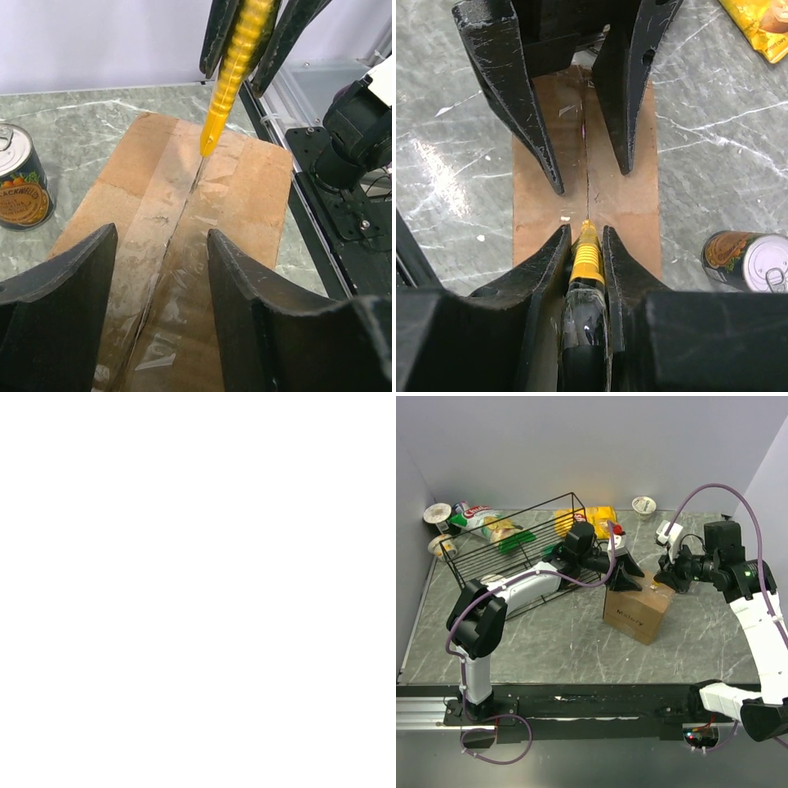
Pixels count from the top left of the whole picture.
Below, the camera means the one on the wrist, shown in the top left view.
The cutter at (x=235, y=74) lies ahead of the gripper tips, along the gripper axis, by 0.02 m.
The estimated depth of the tin can at (x=4, y=176) from the camera is 0.30 m.
Relative to my fingers, the tin can at (x=4, y=176) is on my left.
